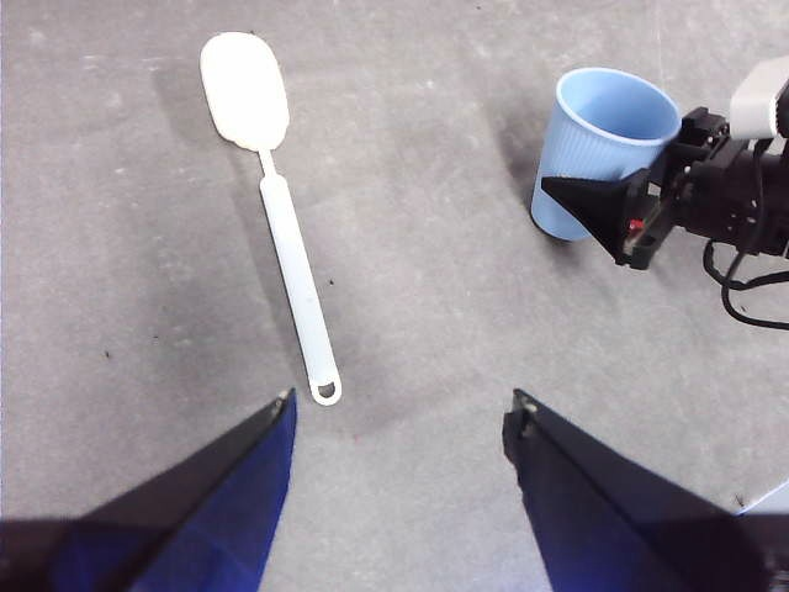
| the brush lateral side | left |
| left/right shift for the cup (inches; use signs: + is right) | 5.0 |
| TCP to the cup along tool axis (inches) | 10.5 |
